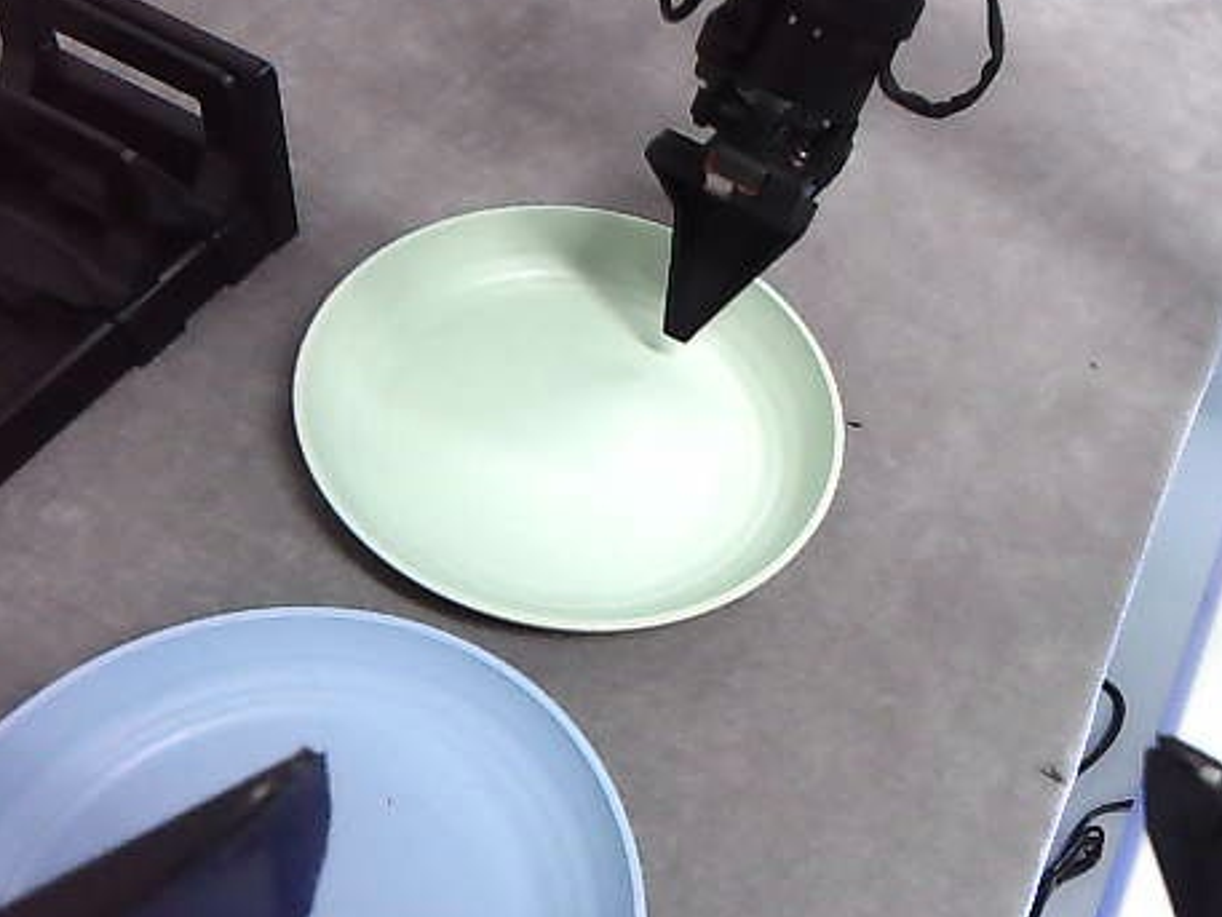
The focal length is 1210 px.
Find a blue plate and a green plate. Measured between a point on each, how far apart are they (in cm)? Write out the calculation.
Blue plate: pixel (402, 888), depth ≈ 9.6 cm
Green plate: pixel (536, 431), depth ≈ 46.3 cm
Offset in the image plane ≈ 8.6 cm
Depth offset = 46.3 - 9.6 = 36.7 cm
Total distance = sqrt(offset in the image plane^2 + depth offset^2) = sqrt(8.6^2 + 36.7^2) = 37.7 cm
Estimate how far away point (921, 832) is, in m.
0.403
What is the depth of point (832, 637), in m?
0.438
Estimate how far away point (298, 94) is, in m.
0.546
